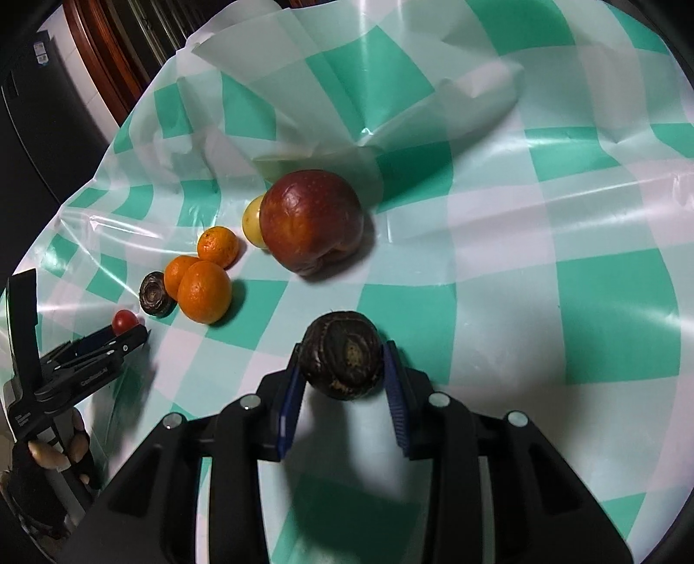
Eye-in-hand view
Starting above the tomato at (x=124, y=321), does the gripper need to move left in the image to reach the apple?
no
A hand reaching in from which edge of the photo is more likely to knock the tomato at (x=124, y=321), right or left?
left
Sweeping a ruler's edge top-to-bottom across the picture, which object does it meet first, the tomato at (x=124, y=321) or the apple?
the apple
